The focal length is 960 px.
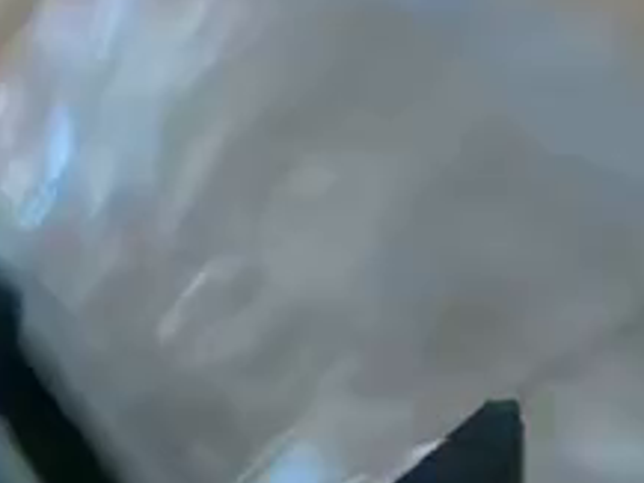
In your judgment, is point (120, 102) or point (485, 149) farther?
point (120, 102)

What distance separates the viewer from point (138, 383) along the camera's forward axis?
0.23 meters

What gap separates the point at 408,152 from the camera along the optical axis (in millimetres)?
193

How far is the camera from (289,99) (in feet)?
0.67

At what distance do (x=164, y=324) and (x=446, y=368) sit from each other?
0.223ft

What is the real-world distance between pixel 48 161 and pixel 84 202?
13 millimetres

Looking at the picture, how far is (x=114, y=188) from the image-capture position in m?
0.23

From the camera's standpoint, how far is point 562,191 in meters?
0.18

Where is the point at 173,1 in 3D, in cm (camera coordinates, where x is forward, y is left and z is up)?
(21.5, 3.0, 5.1)

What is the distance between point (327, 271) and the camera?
0.21 metres

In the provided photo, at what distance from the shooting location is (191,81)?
8.51 inches

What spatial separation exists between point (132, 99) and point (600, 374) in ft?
0.39

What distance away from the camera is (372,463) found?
8.15 inches

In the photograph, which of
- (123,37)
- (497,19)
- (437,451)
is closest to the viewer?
(437,451)

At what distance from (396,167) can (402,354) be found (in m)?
0.04

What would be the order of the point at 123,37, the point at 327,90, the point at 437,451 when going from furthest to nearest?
the point at 123,37
the point at 327,90
the point at 437,451

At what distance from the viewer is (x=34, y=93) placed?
236 mm

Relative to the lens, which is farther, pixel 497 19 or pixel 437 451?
pixel 497 19

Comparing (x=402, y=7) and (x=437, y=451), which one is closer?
(x=437, y=451)

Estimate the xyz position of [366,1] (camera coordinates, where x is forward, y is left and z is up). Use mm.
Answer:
(192, -9, 47)

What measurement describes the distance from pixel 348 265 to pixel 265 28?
5.2 cm

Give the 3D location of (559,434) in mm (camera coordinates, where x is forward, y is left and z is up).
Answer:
(187, -47, -39)

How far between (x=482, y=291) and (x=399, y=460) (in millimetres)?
42
